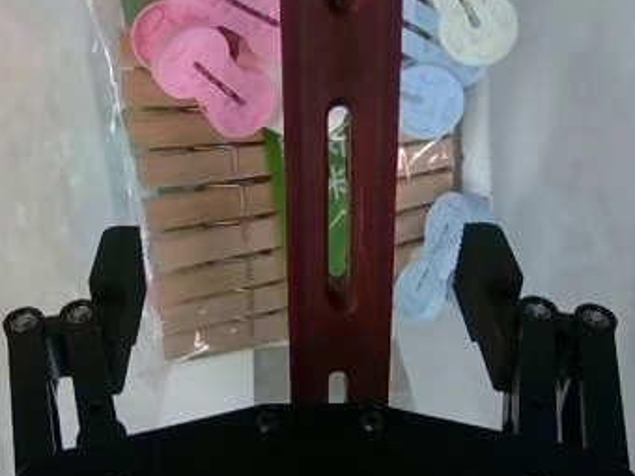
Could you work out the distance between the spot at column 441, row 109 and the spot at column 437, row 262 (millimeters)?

Close to 64 mm.

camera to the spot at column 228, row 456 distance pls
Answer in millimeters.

Close to 120 mm.

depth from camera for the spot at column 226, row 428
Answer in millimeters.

Estimated at 124 mm.

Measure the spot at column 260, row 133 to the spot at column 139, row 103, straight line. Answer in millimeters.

Best guess: 45 mm.

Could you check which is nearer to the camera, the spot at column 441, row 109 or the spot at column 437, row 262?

The spot at column 441, row 109 is nearer the lens.

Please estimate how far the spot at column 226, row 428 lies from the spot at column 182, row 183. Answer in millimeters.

About 154 mm apart.

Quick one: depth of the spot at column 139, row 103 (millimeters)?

The spot at column 139, row 103 sits about 248 mm away.

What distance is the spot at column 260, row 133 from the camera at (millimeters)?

265 mm or so.

